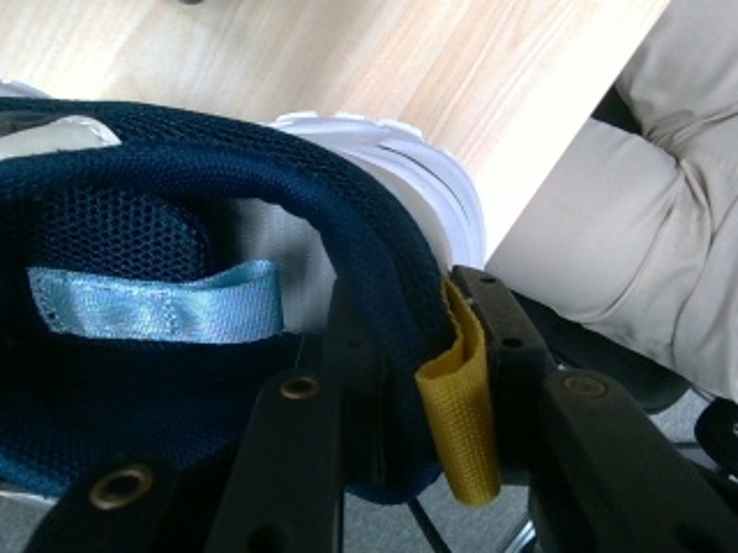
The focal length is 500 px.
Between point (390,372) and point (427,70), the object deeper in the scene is point (427,70).
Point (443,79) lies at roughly 12.4 inches from the camera.
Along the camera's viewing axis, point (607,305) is 18.7 inches out.
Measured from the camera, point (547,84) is 12.8 inches away.
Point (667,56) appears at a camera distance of 17.9 inches.
